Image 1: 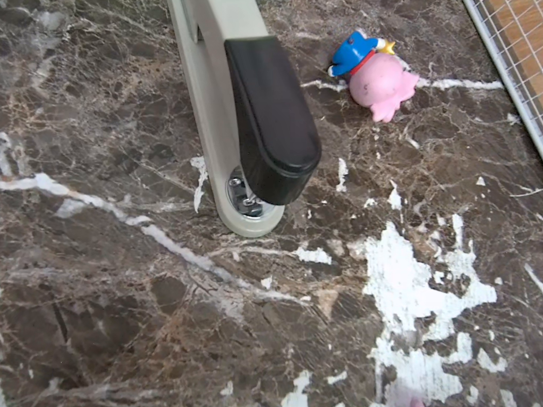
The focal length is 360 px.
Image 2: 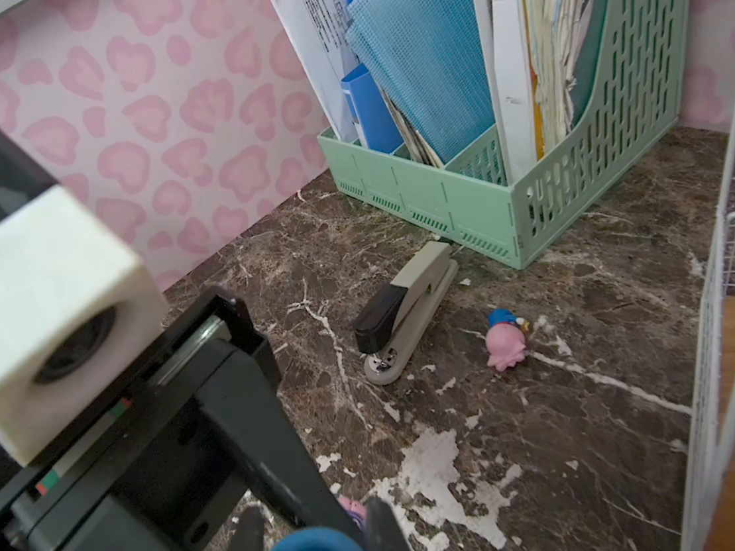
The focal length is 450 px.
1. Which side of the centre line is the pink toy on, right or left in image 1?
right
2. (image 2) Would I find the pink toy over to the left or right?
right
